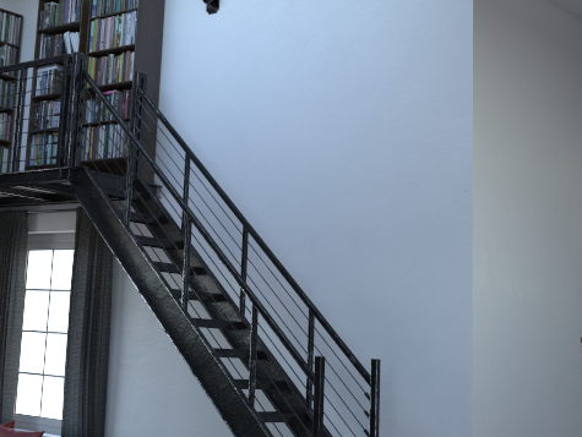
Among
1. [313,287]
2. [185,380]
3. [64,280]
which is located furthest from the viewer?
[64,280]

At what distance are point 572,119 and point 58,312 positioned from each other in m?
4.25

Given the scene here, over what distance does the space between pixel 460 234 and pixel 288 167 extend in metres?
1.36

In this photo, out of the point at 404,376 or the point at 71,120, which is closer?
the point at 404,376

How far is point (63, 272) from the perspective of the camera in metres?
8.86

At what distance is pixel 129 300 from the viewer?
8168 millimetres

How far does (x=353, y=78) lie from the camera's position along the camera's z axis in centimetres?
719

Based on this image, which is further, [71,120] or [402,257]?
[71,120]

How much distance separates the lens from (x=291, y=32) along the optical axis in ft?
24.8

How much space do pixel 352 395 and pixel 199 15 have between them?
3.05 metres

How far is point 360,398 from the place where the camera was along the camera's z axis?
22.6 ft

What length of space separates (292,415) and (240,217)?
1354 millimetres

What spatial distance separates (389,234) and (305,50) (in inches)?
57.0

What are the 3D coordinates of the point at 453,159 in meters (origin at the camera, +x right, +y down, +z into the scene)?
(0.97, -0.36, 6.69)

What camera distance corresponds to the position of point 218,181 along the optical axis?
778cm

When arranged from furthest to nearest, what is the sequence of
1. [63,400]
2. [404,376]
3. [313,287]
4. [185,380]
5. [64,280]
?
[64,280]
[63,400]
[185,380]
[313,287]
[404,376]

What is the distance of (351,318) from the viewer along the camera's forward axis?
7.00 m

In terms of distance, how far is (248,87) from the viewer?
7723mm

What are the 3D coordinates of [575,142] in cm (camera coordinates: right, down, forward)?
(197, -54, 786)

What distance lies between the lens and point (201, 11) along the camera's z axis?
26.5ft

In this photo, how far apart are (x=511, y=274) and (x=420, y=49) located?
1496 millimetres

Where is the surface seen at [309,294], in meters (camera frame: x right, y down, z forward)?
(0.11, 0.49, 7.21)
